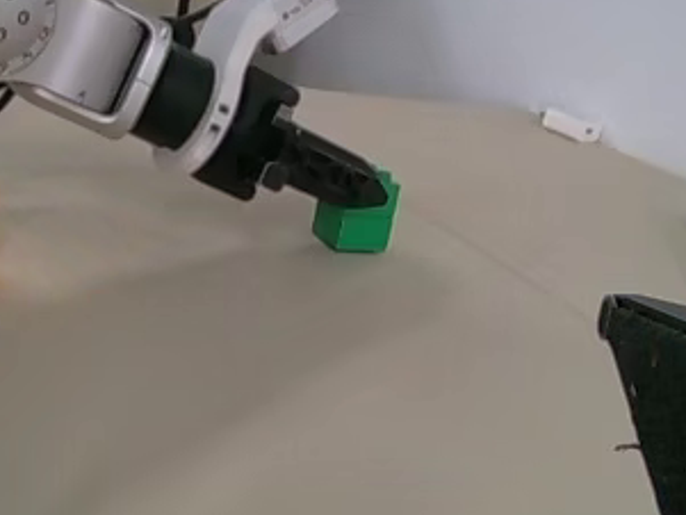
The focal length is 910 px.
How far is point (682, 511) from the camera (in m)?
0.09
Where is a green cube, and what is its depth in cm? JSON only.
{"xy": [347, 229], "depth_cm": 46.8}
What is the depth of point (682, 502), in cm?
8.7
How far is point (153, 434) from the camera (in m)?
0.29
